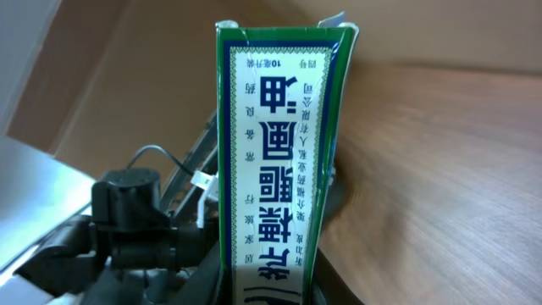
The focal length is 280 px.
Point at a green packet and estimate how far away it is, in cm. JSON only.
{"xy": [283, 63], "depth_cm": 6.3}
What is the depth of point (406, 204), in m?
0.420
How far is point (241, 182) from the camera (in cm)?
7.1
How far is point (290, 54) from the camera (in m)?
0.062
